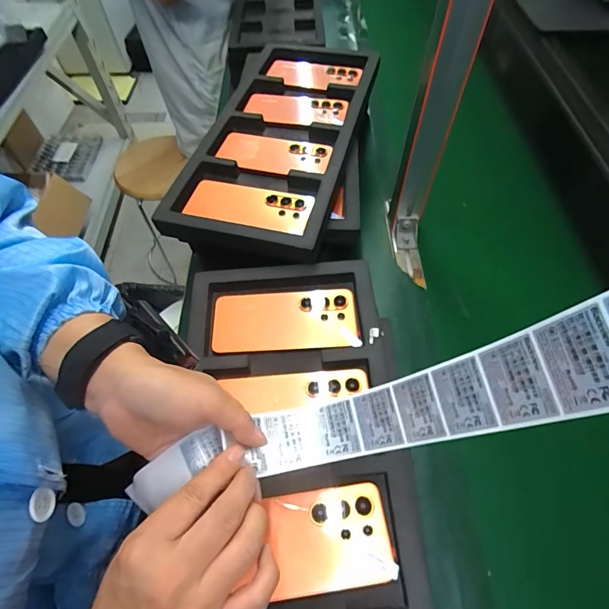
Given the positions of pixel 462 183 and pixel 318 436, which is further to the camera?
pixel 462 183

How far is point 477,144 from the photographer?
1.27 m

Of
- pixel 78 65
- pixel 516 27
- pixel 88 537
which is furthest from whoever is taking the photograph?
pixel 78 65

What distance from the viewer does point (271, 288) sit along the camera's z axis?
1.589 ft

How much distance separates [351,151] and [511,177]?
90.8 cm

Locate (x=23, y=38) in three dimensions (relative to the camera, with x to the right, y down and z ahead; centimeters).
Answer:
(-74.0, -69.9, 100.7)

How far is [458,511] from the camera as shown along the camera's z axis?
17.89 inches

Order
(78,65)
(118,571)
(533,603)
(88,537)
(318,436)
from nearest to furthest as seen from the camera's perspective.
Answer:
1. (118,571)
2. (318,436)
3. (88,537)
4. (533,603)
5. (78,65)

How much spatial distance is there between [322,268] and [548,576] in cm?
42.7

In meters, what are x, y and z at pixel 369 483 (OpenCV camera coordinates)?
(0.061, 0.169, 0.362)

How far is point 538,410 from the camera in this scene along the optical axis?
185mm

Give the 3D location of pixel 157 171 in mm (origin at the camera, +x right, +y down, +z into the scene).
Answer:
(-537, -485, 1399)

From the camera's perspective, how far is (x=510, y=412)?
0.657ft

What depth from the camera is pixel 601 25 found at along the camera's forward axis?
1062 mm

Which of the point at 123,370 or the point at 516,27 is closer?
the point at 123,370

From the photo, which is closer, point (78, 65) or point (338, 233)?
point (338, 233)

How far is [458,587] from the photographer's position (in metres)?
0.41

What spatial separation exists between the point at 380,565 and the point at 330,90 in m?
0.67

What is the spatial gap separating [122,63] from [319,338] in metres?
2.28

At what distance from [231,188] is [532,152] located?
1.09 meters

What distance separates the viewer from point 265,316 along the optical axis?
0.47 metres

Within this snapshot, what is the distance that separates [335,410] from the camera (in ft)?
0.99

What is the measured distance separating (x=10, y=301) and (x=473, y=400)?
310mm
